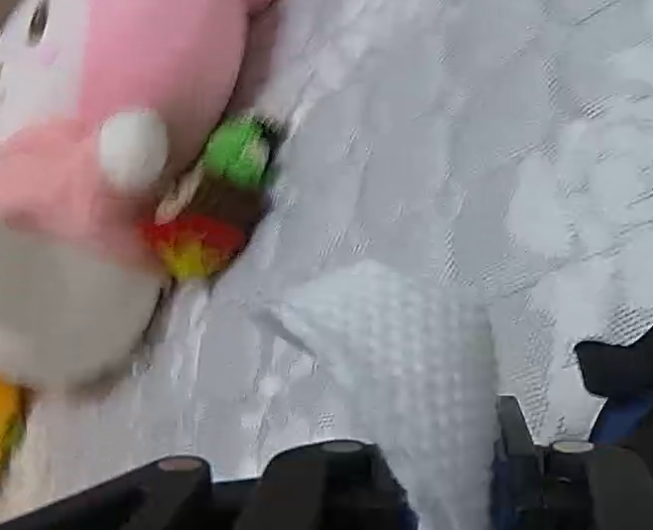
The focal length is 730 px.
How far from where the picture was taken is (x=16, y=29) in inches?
22.61

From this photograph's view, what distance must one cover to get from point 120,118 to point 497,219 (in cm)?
26.5

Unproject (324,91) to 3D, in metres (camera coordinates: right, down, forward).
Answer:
(-0.003, -0.125, 0.527)

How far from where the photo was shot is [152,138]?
1.559 ft

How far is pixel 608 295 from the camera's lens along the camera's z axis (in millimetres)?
281

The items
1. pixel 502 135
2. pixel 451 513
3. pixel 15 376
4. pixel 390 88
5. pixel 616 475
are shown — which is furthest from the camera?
pixel 15 376

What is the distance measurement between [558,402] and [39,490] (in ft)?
1.669

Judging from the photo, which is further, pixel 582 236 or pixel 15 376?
pixel 15 376

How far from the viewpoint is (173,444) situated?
18.68 inches

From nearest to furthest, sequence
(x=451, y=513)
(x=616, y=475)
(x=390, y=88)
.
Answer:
1. (x=616, y=475)
2. (x=451, y=513)
3. (x=390, y=88)

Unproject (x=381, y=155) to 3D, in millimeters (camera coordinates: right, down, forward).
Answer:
(33, -66, 443)

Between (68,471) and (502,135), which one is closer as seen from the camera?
(502,135)

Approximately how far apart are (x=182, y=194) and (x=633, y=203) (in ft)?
1.005

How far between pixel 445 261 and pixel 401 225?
0.152 ft

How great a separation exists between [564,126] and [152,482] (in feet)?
0.985

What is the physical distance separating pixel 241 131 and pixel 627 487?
0.461 m

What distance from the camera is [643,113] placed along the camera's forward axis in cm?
30.5

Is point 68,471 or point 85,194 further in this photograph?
point 68,471

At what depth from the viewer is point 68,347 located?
0.525 metres

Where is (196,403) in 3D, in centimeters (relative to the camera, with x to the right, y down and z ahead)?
(-8.5, 8.9, 47.2)

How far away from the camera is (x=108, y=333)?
20.94 inches

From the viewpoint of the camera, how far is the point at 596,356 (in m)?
0.257

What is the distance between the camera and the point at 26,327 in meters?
0.495
